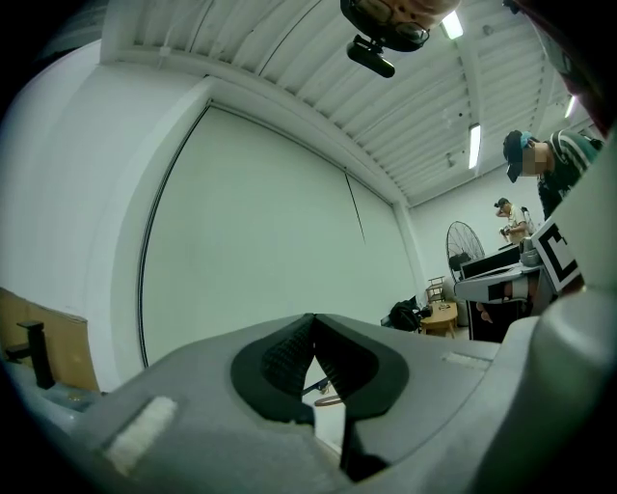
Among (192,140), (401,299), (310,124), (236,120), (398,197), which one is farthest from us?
(398,197)

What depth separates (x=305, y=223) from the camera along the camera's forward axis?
1045 mm

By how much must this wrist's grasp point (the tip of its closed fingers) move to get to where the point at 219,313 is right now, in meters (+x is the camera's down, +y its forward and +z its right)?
(0.231, 0.421, -0.401)

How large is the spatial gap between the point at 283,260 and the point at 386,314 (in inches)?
52.72

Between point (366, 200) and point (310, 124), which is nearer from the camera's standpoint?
point (310, 124)

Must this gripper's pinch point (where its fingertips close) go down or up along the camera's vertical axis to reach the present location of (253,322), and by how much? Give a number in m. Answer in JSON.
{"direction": "down", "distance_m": 0.301}

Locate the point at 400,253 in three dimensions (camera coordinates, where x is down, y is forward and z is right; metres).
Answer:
(0.117, 2.419, 1.645)

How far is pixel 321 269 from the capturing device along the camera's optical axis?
3.297ft

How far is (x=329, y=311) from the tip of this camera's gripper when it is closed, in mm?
910

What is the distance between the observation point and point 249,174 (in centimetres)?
85.5

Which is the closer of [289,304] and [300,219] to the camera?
[289,304]

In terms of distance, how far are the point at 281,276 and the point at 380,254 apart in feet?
4.761

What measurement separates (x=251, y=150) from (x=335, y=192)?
0.919m

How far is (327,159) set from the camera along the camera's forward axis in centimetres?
165.5

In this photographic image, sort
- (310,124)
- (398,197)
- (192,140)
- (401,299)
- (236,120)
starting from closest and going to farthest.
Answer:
(192,140) < (236,120) < (310,124) < (401,299) < (398,197)

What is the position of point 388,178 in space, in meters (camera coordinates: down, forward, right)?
(-1.385, 2.548, 1.564)

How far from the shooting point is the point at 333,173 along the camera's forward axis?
5.367 ft

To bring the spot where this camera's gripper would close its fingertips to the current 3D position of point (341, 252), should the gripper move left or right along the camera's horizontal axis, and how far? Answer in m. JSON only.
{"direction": "right", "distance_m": 0.256}

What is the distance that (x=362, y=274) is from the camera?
133.0 centimetres

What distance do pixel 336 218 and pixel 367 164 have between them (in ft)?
4.390

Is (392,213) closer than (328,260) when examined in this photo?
No

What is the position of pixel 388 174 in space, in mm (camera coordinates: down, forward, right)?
(-1450, 2515, 1533)

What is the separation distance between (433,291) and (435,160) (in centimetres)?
266.8

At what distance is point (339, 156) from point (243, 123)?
1.210 metres

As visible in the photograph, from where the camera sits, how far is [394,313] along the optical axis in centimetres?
152.1

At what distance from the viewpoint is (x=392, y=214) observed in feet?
9.538

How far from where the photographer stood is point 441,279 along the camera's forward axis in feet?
8.436
